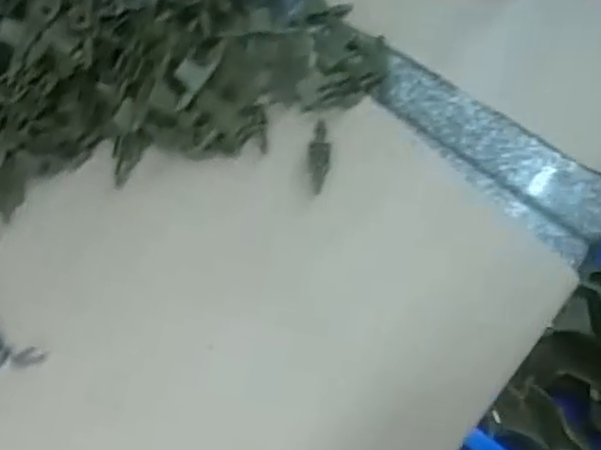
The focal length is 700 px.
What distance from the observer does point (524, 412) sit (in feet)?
2.291

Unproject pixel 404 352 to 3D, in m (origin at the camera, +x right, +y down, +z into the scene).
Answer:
(0.086, 0.105, 0.579)

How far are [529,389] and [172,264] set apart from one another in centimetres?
37.9

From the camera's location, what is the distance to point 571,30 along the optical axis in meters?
0.665

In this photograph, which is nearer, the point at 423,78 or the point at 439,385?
the point at 439,385

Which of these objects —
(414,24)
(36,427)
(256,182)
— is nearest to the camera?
(36,427)

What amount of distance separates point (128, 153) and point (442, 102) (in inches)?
11.29

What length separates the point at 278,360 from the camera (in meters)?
0.594

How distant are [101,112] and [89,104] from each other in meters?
0.015

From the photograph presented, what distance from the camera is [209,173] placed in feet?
2.019

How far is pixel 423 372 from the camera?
0.573m

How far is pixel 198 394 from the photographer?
0.584 m

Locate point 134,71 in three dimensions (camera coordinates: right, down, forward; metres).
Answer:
(-0.137, -0.128, 0.583)

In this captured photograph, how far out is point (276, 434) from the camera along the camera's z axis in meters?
0.576

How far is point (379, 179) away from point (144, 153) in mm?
206

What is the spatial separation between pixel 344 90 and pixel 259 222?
144 mm

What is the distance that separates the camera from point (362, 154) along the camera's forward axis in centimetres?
61.2

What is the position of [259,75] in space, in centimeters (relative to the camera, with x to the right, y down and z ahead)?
(-3.6, -13.3, 61.9)

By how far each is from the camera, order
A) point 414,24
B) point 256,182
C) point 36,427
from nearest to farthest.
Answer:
point 36,427, point 256,182, point 414,24

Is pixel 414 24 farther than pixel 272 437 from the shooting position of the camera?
Yes

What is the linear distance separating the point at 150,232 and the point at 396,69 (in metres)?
0.269

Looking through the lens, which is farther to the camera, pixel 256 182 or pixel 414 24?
pixel 414 24

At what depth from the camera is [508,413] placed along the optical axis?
26.98 inches
